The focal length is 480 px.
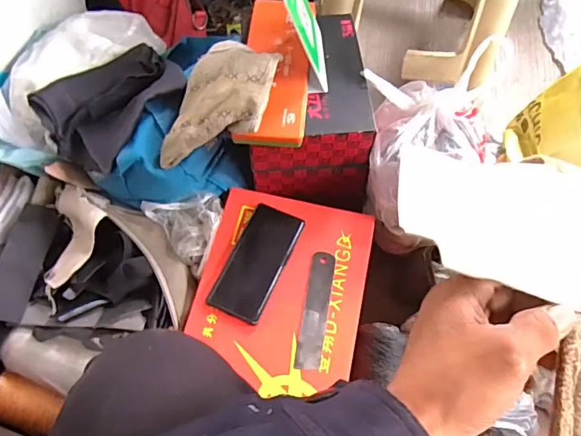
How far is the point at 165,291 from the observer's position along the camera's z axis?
625 mm

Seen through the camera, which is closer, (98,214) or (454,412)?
(454,412)

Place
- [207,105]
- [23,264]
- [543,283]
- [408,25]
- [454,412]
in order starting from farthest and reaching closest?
[408,25] → [23,264] → [207,105] → [543,283] → [454,412]

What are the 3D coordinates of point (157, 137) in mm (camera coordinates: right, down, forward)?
(-173, -105, 620)

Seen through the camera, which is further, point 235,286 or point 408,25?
point 408,25

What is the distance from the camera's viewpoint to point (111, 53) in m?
0.684

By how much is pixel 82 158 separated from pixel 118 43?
0.182 meters

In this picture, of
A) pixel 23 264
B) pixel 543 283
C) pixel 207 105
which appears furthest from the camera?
pixel 23 264

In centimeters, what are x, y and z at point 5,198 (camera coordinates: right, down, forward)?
(-41.2, -2.8, 69.0)

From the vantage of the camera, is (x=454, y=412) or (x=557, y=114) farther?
(x=557, y=114)

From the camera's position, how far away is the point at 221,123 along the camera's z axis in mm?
571

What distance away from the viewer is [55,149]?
0.636 m

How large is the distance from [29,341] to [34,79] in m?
0.336

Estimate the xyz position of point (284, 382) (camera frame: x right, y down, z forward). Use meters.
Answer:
(-0.007, 0.203, 0.587)

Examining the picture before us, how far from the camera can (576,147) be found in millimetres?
608

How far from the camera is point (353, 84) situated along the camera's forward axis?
65.0 cm

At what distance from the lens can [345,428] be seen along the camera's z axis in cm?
24.7

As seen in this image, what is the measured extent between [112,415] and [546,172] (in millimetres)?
351

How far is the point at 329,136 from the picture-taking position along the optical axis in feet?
2.060

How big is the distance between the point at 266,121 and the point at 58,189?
33.6 cm

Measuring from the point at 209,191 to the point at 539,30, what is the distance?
2.584 feet

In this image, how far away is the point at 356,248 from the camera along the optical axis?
670 millimetres

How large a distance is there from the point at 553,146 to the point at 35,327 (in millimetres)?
703
